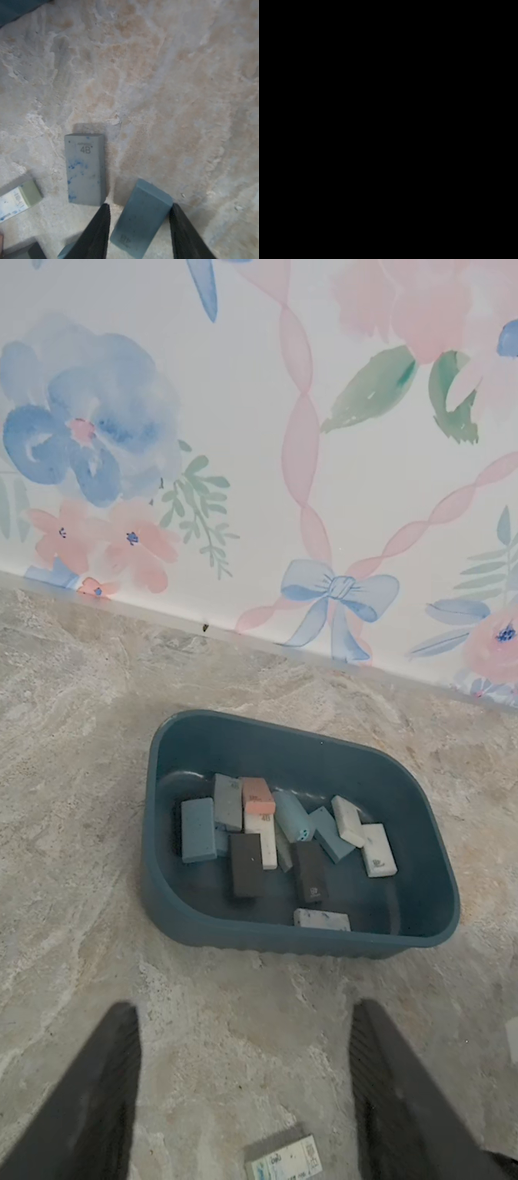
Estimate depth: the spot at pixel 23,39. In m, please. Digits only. 0.109
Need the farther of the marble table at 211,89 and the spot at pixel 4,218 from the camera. spot at pixel 4,218
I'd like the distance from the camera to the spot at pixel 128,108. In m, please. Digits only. 0.095
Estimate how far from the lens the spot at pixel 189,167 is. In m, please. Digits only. 0.089
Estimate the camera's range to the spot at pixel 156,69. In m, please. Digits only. 0.088
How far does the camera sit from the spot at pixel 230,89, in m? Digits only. 0.078
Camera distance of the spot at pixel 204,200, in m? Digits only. 0.089
